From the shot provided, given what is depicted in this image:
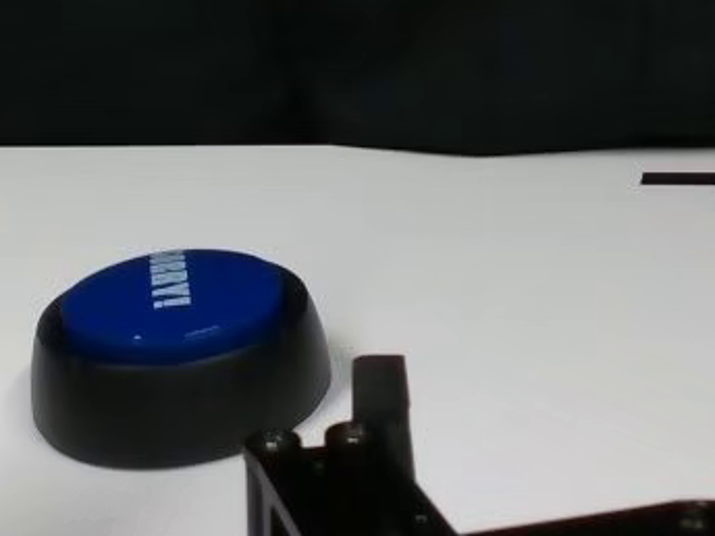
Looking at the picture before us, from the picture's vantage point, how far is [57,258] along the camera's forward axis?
491mm

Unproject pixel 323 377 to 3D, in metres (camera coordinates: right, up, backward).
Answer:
(-0.010, -0.032, -0.374)

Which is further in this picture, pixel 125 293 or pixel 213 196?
pixel 213 196

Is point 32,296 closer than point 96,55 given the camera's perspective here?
Yes

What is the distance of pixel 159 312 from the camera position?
350 mm

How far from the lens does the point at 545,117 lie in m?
0.559

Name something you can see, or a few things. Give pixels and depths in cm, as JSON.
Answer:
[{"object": "low blue-topped button", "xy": [179, 337], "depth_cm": 33.9}]

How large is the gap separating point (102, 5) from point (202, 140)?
0.270 ft

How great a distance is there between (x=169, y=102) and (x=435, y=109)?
137mm

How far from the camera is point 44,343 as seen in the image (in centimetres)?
35.4

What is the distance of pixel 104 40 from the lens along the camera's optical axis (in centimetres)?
60.3

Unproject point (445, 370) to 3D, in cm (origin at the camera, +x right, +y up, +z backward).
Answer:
(2.7, -3.1, -38.5)

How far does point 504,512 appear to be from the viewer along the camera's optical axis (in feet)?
1.034

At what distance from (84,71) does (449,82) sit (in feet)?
0.599

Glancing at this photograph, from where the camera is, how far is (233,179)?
0.566 meters

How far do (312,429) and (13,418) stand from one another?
9.2cm

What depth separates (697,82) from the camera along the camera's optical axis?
0.542 metres

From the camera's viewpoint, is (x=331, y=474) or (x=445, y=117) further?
(x=445, y=117)
